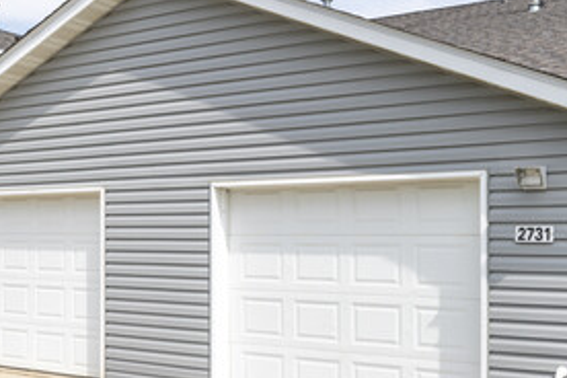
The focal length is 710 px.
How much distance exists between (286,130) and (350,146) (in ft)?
2.28

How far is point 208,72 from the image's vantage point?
7222mm

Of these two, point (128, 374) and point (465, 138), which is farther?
point (128, 374)

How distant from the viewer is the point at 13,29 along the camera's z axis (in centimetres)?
1981

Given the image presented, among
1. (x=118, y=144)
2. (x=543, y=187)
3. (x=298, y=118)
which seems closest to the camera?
(x=543, y=187)

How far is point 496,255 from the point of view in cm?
549

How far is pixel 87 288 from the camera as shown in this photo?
826 centimetres

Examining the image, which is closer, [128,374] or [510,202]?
[510,202]

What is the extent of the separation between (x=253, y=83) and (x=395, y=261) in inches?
85.8

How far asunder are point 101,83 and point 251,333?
10.4 ft

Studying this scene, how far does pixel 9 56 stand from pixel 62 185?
58.7 inches

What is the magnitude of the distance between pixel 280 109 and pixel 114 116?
2.13 m

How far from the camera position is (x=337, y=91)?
6.37 m

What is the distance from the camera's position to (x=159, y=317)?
7486mm

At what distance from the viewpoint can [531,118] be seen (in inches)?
211

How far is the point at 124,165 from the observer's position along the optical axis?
25.8 ft

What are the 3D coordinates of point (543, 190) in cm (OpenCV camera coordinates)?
(201, 0, 528)

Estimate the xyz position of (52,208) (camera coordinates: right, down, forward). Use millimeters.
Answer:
(-2579, 235, 8695)

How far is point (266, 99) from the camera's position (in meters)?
6.81

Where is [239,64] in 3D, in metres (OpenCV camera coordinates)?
(-0.39, -1.18, 7.00)

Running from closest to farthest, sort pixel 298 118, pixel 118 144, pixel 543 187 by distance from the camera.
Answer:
pixel 543 187 → pixel 298 118 → pixel 118 144

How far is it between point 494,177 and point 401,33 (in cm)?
139

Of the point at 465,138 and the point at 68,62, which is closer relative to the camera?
the point at 465,138
